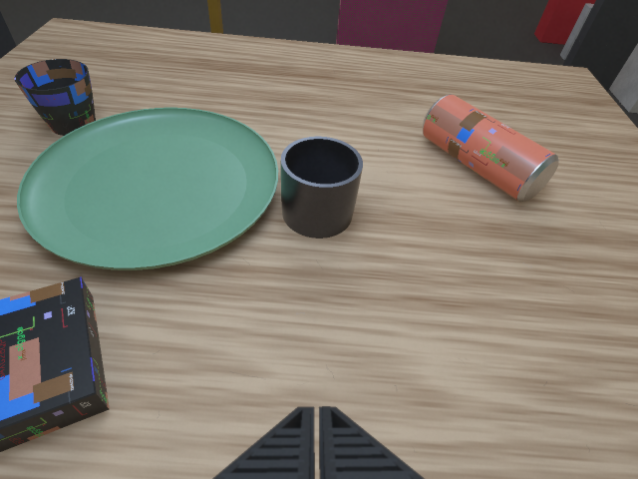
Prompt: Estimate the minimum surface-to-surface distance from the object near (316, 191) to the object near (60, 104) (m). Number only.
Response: 0.224

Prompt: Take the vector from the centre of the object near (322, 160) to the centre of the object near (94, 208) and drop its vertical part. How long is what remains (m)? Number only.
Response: 0.151

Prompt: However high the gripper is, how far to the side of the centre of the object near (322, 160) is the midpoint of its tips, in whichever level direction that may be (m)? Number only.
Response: 0.244

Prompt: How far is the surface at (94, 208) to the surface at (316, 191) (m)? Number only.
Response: 0.200

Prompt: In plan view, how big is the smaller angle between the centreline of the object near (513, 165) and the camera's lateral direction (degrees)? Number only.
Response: 53

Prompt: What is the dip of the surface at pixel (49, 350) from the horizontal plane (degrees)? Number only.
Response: 0

